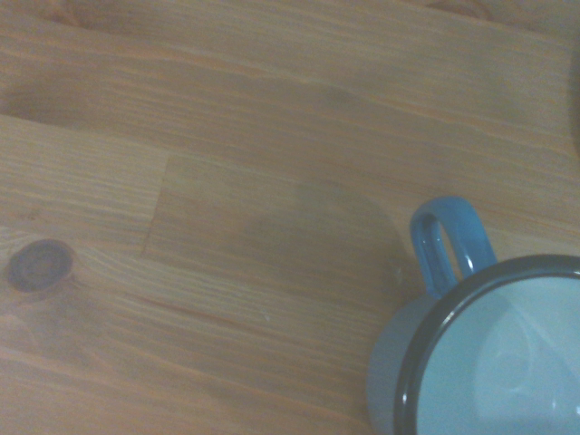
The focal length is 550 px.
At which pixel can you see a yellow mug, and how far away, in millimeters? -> Not in this picture
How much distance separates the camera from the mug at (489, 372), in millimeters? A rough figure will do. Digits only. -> 153
